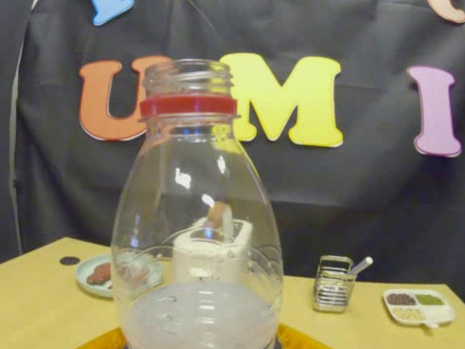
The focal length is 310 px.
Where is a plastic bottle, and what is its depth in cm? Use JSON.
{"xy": [197, 261], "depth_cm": 9.4}
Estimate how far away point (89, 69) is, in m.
0.95
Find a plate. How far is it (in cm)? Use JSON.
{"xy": [416, 306], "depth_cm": 49.8}
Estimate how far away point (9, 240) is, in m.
1.04
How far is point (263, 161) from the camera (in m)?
0.81
